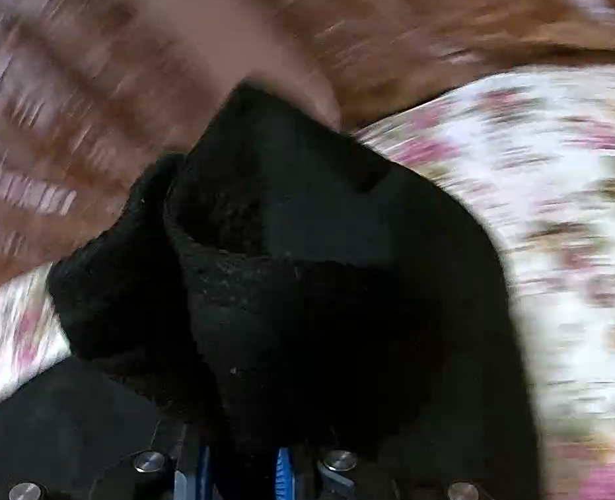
How far into the scene is the spot at 176,472, counting from the camera?

7.2 centimeters.

quick q: the spot at 369,8 under 60 centimeters from the cam?

Yes.

Quick one: the spot at 140,43 or the spot at 563,86, which is farther out from the camera?

The spot at 140,43.

